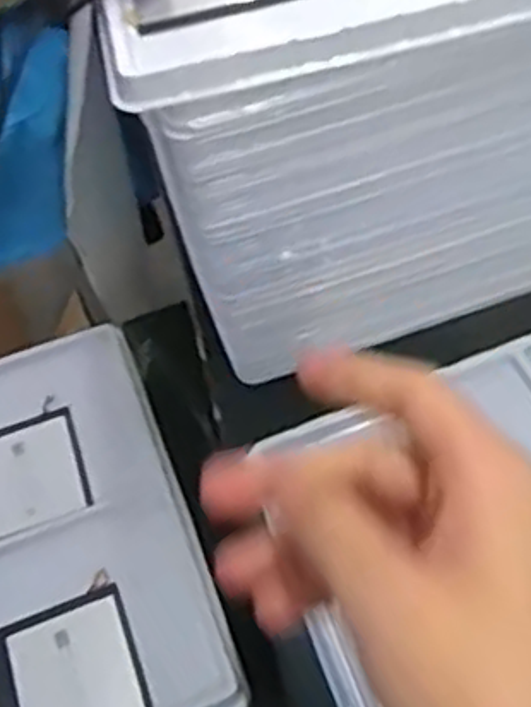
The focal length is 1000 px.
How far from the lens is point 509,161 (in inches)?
19.72

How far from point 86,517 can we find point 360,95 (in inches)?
15.26

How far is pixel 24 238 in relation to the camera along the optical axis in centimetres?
102.0

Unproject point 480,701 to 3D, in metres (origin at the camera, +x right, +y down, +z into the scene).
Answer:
(0.047, 0.076, 0.225)

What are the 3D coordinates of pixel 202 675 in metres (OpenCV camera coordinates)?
(-0.038, 0.198, 0.637)

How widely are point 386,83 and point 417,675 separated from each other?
11.26 inches

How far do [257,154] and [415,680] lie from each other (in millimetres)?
278

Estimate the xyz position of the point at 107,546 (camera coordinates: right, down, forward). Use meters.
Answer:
(-0.107, 0.130, 0.692)

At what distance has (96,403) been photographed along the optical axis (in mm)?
764

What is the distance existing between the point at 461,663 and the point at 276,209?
0.293m

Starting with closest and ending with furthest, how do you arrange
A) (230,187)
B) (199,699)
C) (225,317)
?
(230,187), (225,317), (199,699)

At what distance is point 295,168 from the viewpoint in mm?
465

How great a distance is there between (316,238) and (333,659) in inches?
7.97

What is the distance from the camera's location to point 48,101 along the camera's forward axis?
916mm

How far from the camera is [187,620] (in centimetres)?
65.8

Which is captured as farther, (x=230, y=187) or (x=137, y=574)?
(x=137, y=574)

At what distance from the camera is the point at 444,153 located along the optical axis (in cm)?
48.5

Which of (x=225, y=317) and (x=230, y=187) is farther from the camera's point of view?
(x=225, y=317)

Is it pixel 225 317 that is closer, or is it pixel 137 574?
pixel 225 317

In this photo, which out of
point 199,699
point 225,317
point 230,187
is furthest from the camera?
point 199,699

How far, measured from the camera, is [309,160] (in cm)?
46.4

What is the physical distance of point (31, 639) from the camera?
66.3 cm

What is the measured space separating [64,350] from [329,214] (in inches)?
14.19
